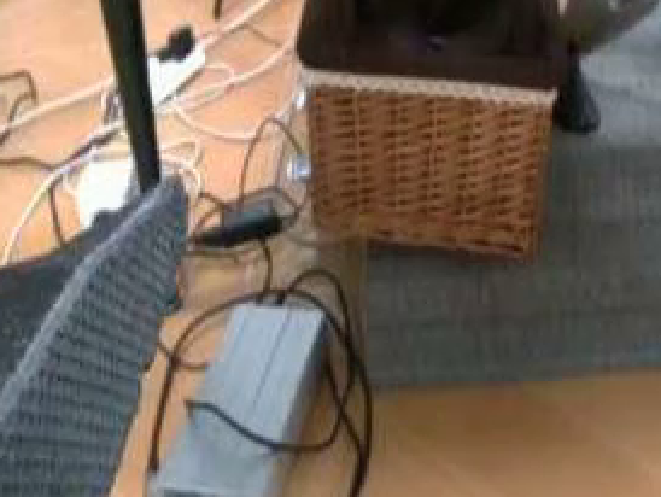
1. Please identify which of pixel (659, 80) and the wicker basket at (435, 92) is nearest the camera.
the wicker basket at (435, 92)
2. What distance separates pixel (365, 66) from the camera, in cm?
about 92.6 centimeters
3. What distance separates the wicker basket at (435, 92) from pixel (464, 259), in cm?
about 19.1 centimeters
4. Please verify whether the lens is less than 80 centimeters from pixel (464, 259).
no
